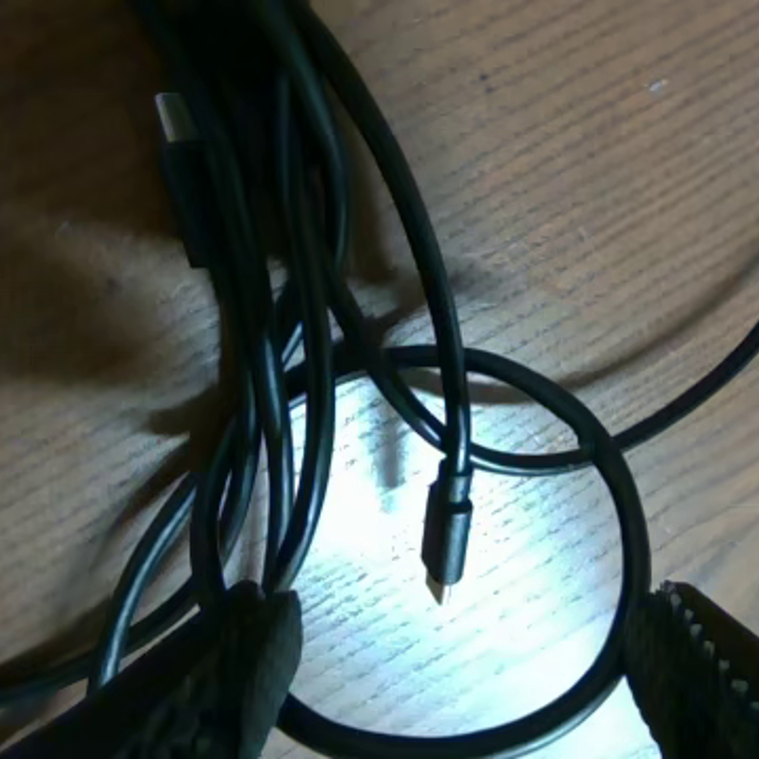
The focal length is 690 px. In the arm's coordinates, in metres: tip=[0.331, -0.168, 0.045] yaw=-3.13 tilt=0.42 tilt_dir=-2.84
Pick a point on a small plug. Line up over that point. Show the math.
Small plug: at (448, 496)
Where the gripper would land: (355, 458)
Offset right in the picture: about 0.012 m
Offset up in the picture: about 0.000 m
Picture right, in the arm's axes = (cos(yaw), sin(yaw)) = (cos(-3.13), sin(-3.13)) = (-1.000, -0.012)
Picture up, in the arm's axes = (-sin(yaw), cos(yaw)) = (0.012, -1.000)
Move = offset right * picture right + offset up * picture up = 0.012 * (-1.000, -0.012) + 0.000 * (0.012, -1.000) = (-0.012, 0.000) m
Goal = tip + move = (0.331, -0.168) + (-0.012, 0.000) = (0.319, -0.168) m
Distance to move = sqrt((-0.012)^2 + 0.000^2) = 0.012 m
Lined up before the move (within 0.02 m)? 0.012 < 0.02, so yes
